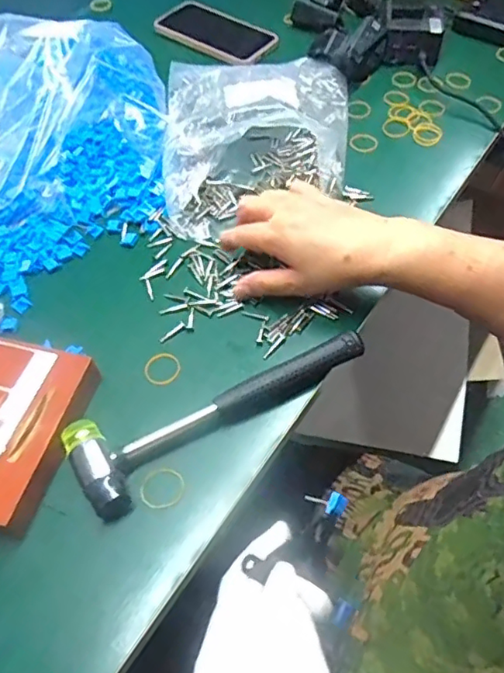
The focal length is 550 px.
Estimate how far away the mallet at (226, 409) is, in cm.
44.0
